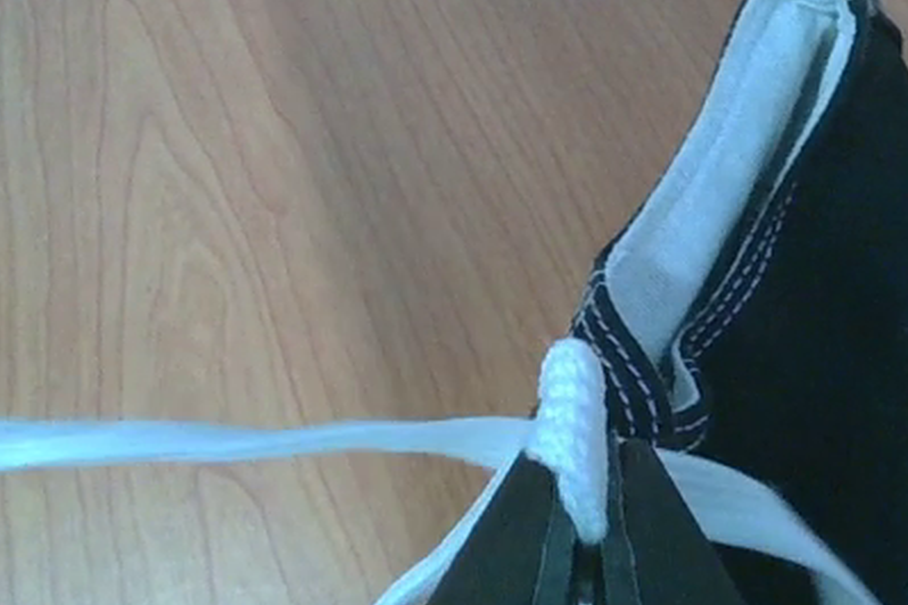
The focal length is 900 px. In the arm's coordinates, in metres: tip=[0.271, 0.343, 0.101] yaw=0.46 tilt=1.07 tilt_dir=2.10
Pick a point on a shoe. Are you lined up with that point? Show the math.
Shoe: pixel (768, 317)
Spot straight below the gripper: (584, 489)
Gap right in the picture ≈ 0.025 m
Gap up in the picture ≈ 0.042 m
Picture right, in the arm's axes = (cos(yaw), sin(yaw)) = (cos(0.46), sin(0.46)) = (0.896, 0.444)
Picture up, in the arm's axes = (-sin(yaw), cos(yaw)) = (-0.444, 0.896)
Move = gap right × picture right + gap up × picture up = 0.025 × (0.896, 0.444) + 0.042 × (-0.444, 0.896) = (0.004, 0.049) m
Target = tip + move = (0.271, 0.343) + (0.004, 0.049) = (0.275, 0.392) m
Distance to move = √(0.004² + 0.049²) = 0.049 m
Lined up (within 0.02 m)? 0.049 ≥ 0.02, so no
